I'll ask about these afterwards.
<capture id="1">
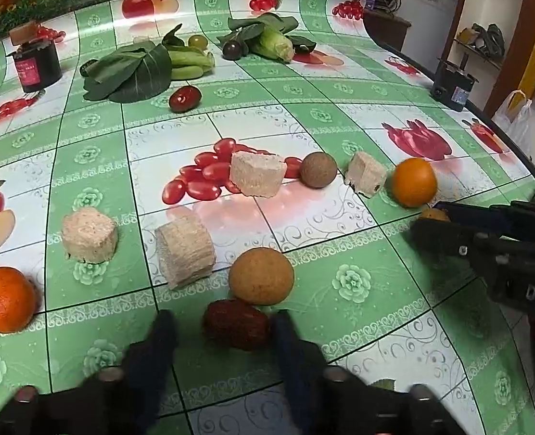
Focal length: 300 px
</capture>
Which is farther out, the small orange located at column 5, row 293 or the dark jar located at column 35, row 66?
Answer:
dark jar
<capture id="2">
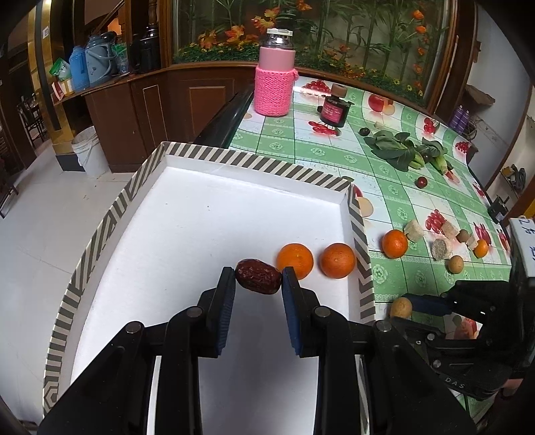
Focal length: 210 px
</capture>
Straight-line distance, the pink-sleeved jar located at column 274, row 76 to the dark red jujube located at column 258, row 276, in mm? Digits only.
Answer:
355
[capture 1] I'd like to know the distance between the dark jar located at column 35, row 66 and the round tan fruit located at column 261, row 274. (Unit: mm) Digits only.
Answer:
352
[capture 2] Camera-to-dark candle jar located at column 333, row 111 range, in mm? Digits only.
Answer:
363
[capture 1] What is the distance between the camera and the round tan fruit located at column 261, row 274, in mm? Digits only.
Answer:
119
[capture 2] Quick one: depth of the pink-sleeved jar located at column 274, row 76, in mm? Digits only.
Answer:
310
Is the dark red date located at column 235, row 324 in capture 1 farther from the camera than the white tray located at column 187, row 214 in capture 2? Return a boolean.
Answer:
false
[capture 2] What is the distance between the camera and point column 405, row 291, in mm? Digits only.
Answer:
171
